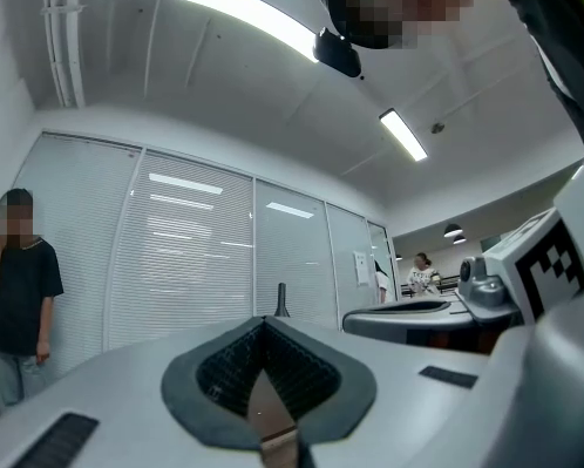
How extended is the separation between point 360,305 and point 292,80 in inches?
118.35

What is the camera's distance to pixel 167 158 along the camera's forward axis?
1.19 meters

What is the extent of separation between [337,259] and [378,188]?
2.68m

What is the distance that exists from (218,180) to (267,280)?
100.3cm

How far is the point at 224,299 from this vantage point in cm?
121.1

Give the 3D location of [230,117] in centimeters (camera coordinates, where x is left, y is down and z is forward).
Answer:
(68.1, -137.5, 176.1)

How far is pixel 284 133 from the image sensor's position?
229.2 cm

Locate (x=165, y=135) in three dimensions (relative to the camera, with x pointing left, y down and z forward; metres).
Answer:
(1.105, -0.907, 1.215)

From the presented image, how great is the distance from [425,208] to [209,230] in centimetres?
382.7

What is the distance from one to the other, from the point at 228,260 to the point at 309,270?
2.808ft

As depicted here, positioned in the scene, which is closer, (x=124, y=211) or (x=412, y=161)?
(x=124, y=211)

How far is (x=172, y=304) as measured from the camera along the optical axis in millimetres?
974

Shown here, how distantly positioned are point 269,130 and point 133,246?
6.709 feet

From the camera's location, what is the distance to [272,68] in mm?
1637

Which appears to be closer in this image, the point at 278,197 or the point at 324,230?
the point at 278,197

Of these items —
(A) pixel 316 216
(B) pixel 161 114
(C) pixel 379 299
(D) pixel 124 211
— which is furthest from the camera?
(C) pixel 379 299

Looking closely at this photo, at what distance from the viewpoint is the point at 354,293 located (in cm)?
219.5

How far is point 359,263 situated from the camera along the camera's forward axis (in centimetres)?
246.2

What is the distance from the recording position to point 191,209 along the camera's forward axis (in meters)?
1.24

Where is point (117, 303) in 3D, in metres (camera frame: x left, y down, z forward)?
(1.078, 0.453, 0.748)

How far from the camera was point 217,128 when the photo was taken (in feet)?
5.25

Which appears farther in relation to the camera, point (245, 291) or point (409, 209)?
point (409, 209)

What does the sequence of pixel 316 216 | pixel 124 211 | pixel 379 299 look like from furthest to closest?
pixel 379 299 → pixel 316 216 → pixel 124 211
